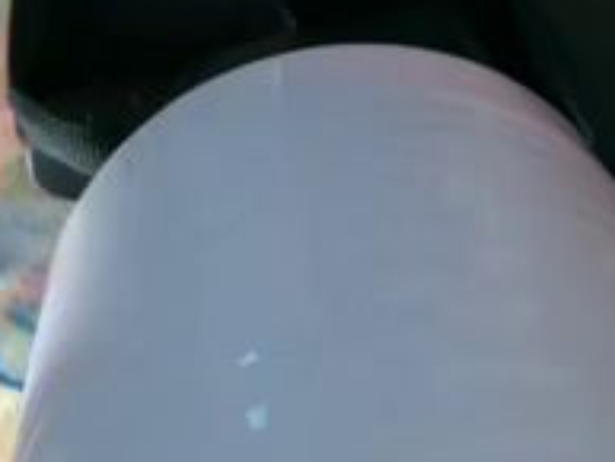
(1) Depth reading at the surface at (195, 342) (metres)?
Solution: 0.067
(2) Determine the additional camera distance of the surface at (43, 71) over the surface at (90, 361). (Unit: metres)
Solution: 0.150
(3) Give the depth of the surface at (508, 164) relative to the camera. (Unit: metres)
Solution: 0.082
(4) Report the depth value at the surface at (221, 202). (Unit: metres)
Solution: 0.081
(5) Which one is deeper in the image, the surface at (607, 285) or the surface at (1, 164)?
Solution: surface at (1, 164)
